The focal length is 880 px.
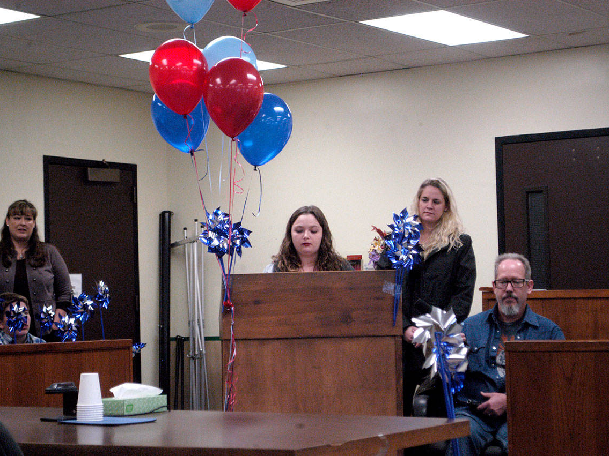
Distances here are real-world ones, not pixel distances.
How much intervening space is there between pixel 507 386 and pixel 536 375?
99mm

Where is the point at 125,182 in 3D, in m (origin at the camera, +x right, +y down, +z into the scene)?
(-1.57, -0.40, 7.76)

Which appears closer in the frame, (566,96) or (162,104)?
(162,104)

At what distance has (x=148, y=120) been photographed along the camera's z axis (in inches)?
314

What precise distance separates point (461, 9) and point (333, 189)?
2.31 meters

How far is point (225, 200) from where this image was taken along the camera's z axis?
313 inches

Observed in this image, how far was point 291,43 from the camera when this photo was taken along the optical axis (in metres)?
6.25

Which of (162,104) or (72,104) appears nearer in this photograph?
(162,104)

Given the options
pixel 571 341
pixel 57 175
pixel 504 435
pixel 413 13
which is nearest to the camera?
pixel 571 341

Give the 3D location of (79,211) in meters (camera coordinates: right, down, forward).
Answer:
(-1.88, -0.14, 7.37)

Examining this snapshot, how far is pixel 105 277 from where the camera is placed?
24.8 feet

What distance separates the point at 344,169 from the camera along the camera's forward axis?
737cm

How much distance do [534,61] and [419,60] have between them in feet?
2.84

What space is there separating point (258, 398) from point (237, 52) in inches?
66.3

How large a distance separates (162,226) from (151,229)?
100 mm

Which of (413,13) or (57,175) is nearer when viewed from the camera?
(413,13)

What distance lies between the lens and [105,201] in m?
7.57

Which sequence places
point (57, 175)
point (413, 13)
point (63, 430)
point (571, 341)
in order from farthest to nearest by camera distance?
point (57, 175)
point (413, 13)
point (571, 341)
point (63, 430)

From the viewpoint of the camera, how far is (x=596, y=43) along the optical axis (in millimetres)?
6278

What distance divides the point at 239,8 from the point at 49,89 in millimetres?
3787

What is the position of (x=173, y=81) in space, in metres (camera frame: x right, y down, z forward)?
(-0.56, -0.62, 3.75)

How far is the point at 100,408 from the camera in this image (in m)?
2.32

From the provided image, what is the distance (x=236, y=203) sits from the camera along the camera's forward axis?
7.95 meters
